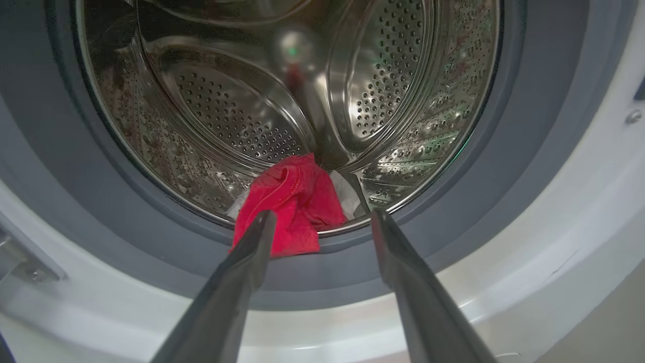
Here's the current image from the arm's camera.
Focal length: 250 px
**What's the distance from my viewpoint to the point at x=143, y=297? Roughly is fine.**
roughly 181mm

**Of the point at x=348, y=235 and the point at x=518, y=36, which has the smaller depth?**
the point at x=518, y=36

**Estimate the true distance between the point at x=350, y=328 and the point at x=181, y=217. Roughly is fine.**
roughly 191mm

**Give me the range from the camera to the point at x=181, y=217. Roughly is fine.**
roughly 207mm

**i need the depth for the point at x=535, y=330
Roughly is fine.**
roughly 259mm

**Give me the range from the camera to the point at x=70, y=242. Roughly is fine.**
roughly 144mm

